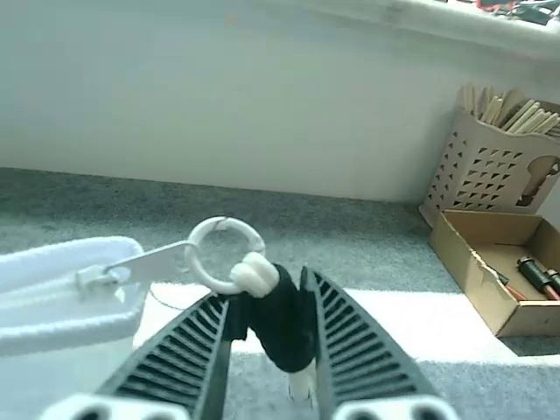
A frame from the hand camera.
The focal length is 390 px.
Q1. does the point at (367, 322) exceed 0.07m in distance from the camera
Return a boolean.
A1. true

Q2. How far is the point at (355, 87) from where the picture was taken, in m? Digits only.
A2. 0.502

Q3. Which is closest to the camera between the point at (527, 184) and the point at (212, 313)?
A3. point at (212, 313)

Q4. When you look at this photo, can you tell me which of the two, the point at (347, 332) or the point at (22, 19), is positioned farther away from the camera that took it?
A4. point at (22, 19)

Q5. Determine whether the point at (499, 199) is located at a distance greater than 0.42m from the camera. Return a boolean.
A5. true

